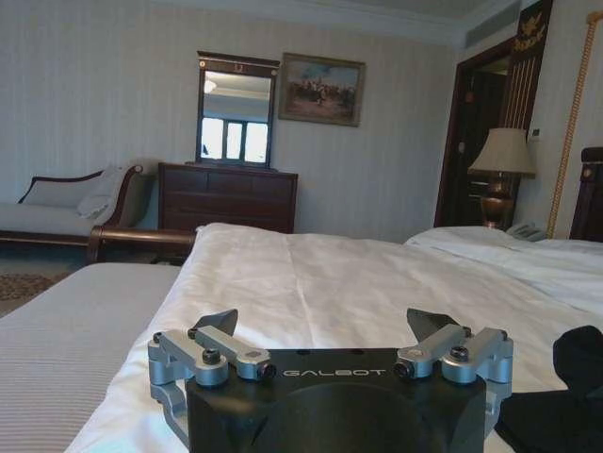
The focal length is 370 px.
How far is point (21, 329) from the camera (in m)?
0.94
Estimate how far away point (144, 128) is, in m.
3.40
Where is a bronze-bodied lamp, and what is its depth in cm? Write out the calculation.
Pixel: (503, 159)
Opposite edges: (481, 208), (524, 131)
Apparent size = sqrt((524 - 481)^2 + (208 - 131)^2) = 88 px
Physical size ≈ 57.7 cm
Distance = focal length * physical size / apparent size = 370 * 57.7 / 88 = 242.6 cm
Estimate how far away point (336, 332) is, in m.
0.68
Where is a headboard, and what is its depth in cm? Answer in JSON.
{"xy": [587, 226], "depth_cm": 211.2}
